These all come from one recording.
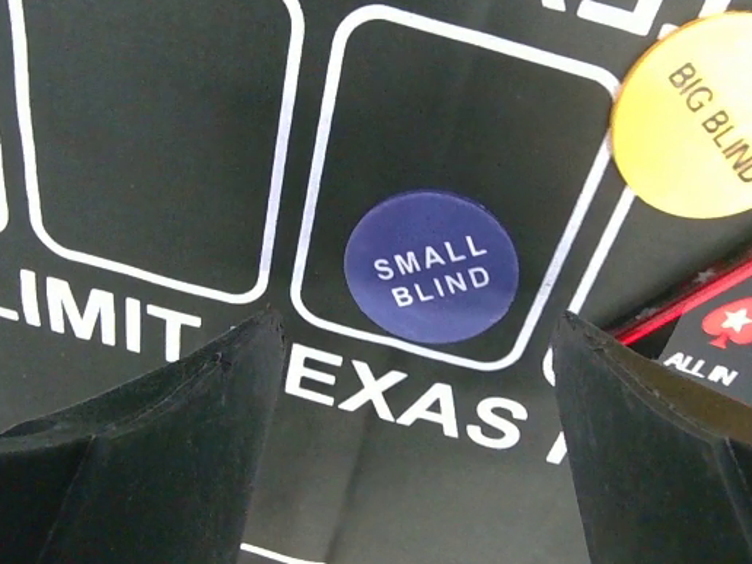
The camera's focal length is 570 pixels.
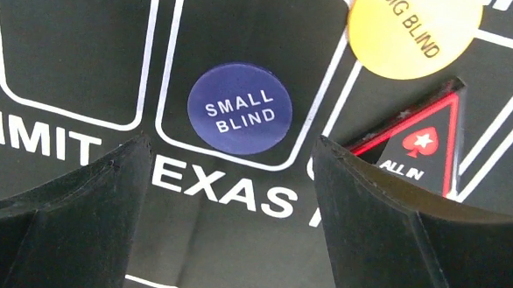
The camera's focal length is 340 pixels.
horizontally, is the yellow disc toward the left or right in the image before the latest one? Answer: right
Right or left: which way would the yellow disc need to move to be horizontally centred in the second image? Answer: left
